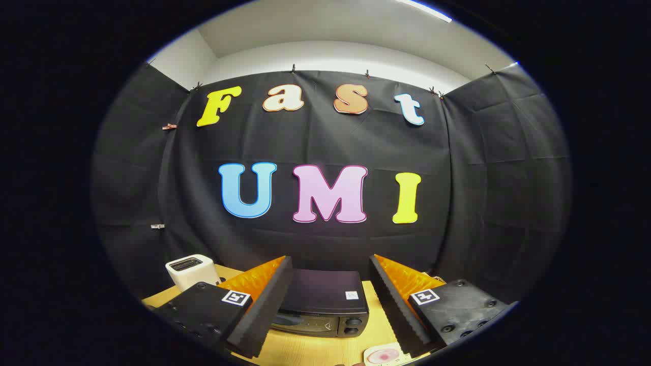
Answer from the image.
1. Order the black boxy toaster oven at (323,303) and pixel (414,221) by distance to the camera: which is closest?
The black boxy toaster oven at (323,303) is closer.
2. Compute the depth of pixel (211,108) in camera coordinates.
About 79.2 cm.
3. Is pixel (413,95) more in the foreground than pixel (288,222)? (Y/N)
N
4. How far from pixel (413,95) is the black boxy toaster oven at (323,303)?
Best guess: 139.1 cm.
